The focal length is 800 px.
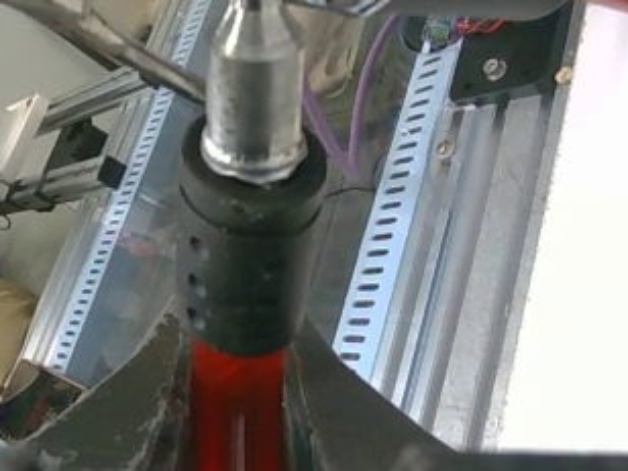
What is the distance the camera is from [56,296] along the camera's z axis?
797 millimetres

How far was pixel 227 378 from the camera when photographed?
105 mm

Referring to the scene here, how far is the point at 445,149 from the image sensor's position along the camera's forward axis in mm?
496

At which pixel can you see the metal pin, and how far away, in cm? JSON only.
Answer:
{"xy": [255, 80], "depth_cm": 7.6}

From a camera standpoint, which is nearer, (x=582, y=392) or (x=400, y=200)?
(x=582, y=392)

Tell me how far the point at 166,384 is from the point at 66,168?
82.0 centimetres

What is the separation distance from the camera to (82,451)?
76 mm

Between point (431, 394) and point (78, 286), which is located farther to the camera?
point (78, 286)

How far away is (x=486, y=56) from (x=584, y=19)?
6.1cm

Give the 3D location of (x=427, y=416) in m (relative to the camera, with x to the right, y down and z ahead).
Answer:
(0.058, 0.093, 0.418)

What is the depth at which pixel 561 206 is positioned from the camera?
414 millimetres

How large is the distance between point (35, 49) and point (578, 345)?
2.40m

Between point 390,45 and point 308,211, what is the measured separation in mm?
530

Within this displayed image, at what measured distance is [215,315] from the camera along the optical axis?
0.10 metres

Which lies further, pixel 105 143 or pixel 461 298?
pixel 105 143

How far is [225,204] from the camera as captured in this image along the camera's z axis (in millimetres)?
83

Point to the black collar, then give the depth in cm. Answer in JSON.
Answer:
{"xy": [249, 243], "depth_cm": 8.7}

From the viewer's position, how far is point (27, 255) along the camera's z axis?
99.6 cm

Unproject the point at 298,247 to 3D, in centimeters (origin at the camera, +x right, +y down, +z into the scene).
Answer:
(-0.2, 0.1, 9.0)
